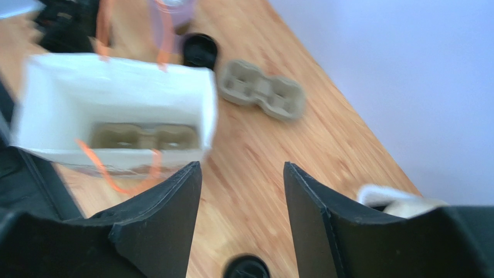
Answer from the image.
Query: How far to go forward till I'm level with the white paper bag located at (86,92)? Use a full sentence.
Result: Depth-wise, along the approach, the white paper bag located at (86,92) lies in front of the fingers by 22.6 cm.
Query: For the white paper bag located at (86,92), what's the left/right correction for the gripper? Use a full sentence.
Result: The left/right displacement of the white paper bag located at (86,92) relative to the tool tip is 25.2 cm to the left.
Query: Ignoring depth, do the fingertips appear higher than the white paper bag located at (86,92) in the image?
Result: No.
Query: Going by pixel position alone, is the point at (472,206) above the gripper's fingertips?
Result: No.
